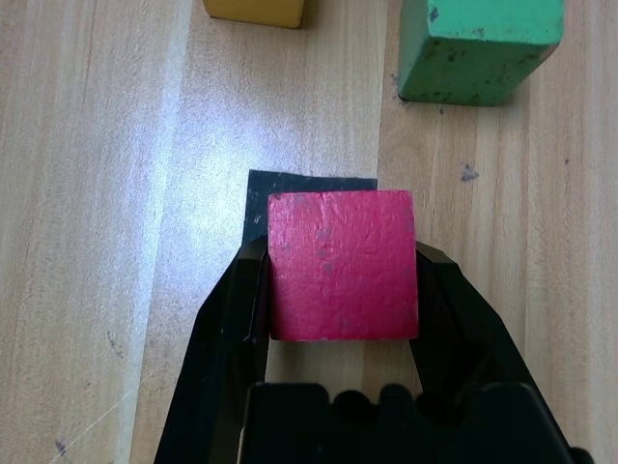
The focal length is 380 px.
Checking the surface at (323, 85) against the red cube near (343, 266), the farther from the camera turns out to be the surface at (323, 85).
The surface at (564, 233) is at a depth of 14 cm.
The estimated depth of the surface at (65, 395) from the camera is 14 cm.
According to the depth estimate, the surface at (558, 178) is 15 cm from the camera.
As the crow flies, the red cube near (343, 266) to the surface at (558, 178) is 10 cm.
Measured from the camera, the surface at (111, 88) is 16 cm away.
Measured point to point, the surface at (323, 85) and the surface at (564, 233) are 11 cm apart.
